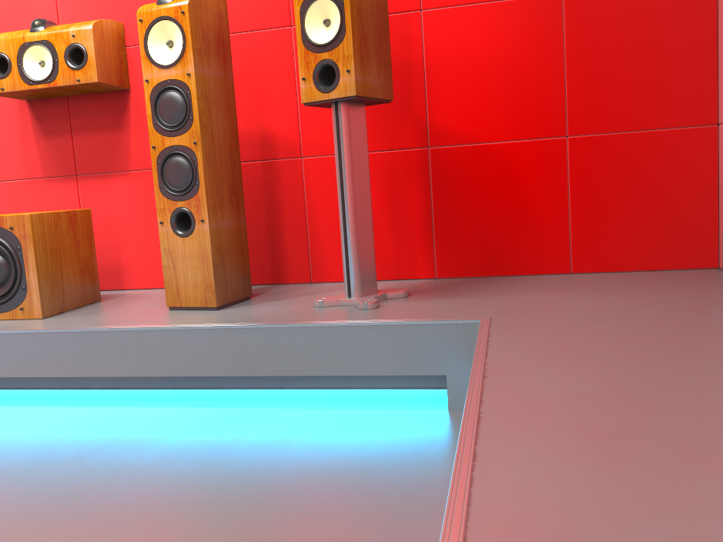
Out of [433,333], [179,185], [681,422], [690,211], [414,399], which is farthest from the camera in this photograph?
[690,211]

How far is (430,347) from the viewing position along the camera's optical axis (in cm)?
186

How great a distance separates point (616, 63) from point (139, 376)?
6.45 ft

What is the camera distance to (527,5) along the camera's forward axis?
243 cm

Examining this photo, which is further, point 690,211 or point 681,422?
point 690,211

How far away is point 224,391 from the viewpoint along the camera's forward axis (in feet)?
7.21

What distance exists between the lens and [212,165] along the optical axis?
2.24 meters

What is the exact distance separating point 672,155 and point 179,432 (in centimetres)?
188

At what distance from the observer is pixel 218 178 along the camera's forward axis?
2.27m

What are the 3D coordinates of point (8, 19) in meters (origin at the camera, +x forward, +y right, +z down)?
(2.86, -1.49, -1.06)

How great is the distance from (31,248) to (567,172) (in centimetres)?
189

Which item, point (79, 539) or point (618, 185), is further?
point (618, 185)

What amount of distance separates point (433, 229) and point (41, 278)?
4.62 ft

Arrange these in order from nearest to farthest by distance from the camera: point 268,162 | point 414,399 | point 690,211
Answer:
point 414,399
point 690,211
point 268,162

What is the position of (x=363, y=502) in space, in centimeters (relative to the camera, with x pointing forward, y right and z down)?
(137, 0, 46)

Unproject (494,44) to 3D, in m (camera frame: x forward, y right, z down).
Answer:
(2.47, 0.48, -0.82)

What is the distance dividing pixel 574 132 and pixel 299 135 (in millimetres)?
1032

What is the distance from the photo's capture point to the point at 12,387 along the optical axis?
2.40m

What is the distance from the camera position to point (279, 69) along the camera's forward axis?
265 centimetres

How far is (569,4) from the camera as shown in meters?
2.40

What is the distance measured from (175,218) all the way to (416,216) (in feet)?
2.96

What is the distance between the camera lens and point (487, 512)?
2.57 feet

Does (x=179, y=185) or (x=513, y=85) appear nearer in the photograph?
(x=179, y=185)
